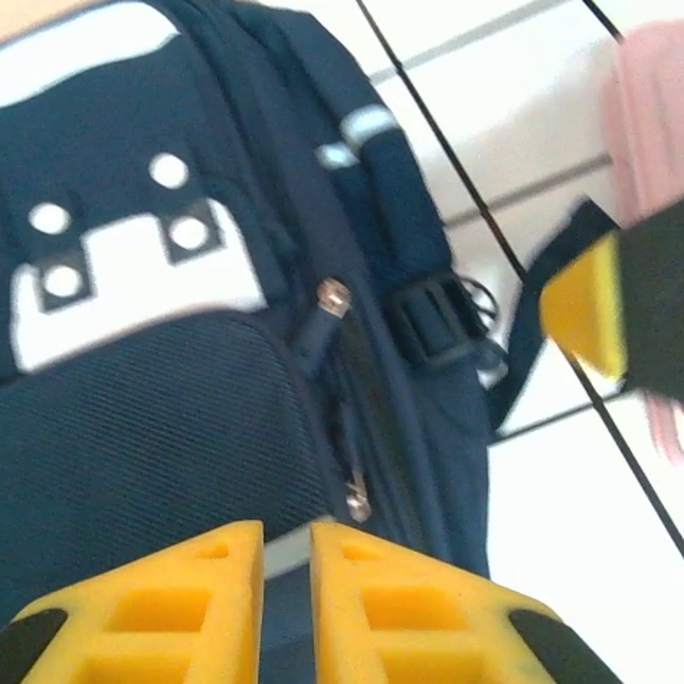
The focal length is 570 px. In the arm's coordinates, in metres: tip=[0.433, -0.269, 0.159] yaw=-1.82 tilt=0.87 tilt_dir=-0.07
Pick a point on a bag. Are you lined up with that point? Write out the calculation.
Bag: at (144, 303)
Going straight down, the gripper lands at: (349, 562)
Gap right in the image: about -0.079 m
Gap up in the image: about 0.102 m
Image right, in the arm's axes = (cos(yaw), sin(yaw)) = (cos(-1.82), sin(-1.82)) = (-0.247, -0.969)
Image up, in the arm's axes = (-sin(yaw), cos(yaw)) = (0.969, -0.247)
Move = gap right * image right + gap up * image up = -0.079 * (-0.247, -0.969) + 0.102 * (0.969, -0.247) = (0.118, 0.051) m
Goal = tip + move = (0.433, -0.269) + (0.118, 0.051) = (0.551, -0.218) m
Distance to move = sqrt(0.118^2 + 0.051^2) = 0.129 m
Lined up (within 0.02 m)? 0.129 >= 0.02, so no
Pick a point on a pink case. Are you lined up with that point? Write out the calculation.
Pink case: at (673, 94)
Going straight down, the gripper lands at: (349, 562)
Gap right in the image: about 0.141 m
Gap up in the image: about 0.178 m
Image right, in the arm's axes = (cos(yaw), sin(yaw)) = (cos(-1.82), sin(-1.82)) = (-0.247, -0.969)
Image up, in the arm's axes = (-sin(yaw), cos(yaw)) = (0.969, -0.247)
Move = gap right * image right + gap up * image up = 0.141 * (-0.247, -0.969) + 0.178 * (0.969, -0.247) = (0.138, -0.181) m
Goal = tip + move = (0.433, -0.269) + (0.138, -0.181) = (0.571, -0.450) m
Distance to move = sqrt(0.138^2 + (-0.181)^2) = 0.228 m
Lined up (within 0.02 m)? 0.228 >= 0.02, so no
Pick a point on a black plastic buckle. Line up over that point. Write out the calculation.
Black plastic buckle: at (439, 327)
Going straight down, the gripper lands at: (349, 562)
Gap right in the image: about 0.038 m
Gap up in the image: about 0.082 m
Image right, in the arm's axes = (cos(yaw), sin(yaw)) = (cos(-1.82), sin(-1.82)) = (-0.247, -0.969)
Image up, in the arm's axes = (-sin(yaw), cos(yaw)) = (0.969, -0.247)
Move = gap right * image right + gap up * image up = 0.038 * (-0.247, -0.969) + 0.082 * (0.969, -0.247) = (0.070, -0.057) m
Goal = tip + move = (0.433, -0.269) + (0.070, -0.057) = (0.503, -0.326) m
Distance to move = sqrt(0.070^2 + (-0.057)^2) = 0.090 m
Already lined up (within 0.02 m)? 0.090 >= 0.02, so no
